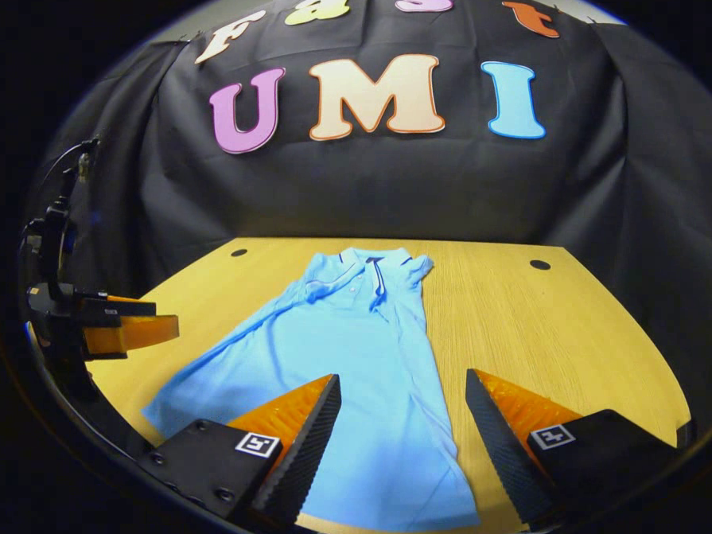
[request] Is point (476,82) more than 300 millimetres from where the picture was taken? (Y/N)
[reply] Y
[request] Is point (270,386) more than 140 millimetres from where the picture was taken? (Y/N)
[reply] Y
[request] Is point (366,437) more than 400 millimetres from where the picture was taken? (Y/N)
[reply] N
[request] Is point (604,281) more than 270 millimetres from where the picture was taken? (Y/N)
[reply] Y
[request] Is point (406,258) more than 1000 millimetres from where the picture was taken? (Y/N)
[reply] N
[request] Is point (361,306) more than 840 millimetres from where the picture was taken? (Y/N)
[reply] N
